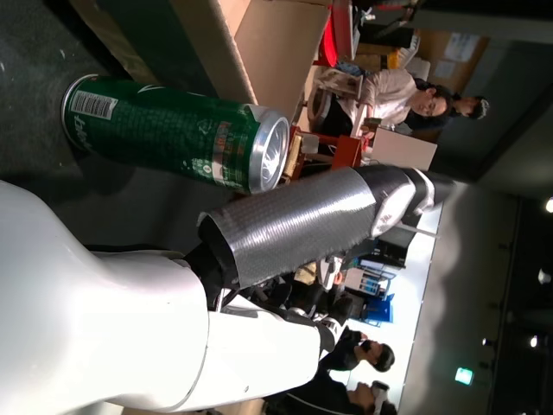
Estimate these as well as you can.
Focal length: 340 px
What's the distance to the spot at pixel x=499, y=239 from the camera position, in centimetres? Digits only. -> 474.1
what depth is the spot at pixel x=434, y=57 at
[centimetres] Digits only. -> 376.0
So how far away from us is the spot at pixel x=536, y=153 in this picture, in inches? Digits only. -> 155.9
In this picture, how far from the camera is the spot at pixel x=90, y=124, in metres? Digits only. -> 0.189
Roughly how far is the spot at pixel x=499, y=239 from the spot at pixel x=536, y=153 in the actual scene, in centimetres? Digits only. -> 133.5
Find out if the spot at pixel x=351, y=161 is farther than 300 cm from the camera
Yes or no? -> No.
